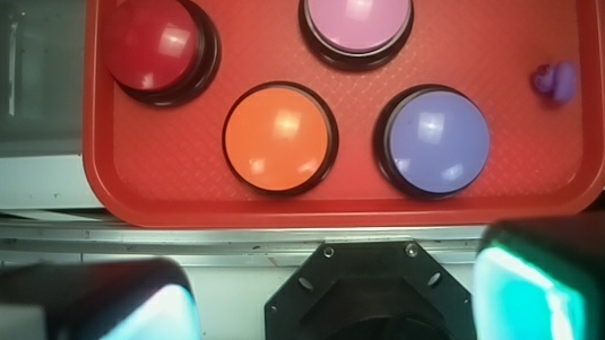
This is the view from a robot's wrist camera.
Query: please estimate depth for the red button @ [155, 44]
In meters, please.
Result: 0.261
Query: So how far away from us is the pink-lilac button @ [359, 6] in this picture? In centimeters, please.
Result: 26.2
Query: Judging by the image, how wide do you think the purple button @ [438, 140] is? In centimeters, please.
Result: 7.4
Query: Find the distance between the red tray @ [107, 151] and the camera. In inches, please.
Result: 11.5
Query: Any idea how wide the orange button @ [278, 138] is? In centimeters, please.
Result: 8.0
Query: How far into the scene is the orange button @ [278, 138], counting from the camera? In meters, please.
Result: 0.258
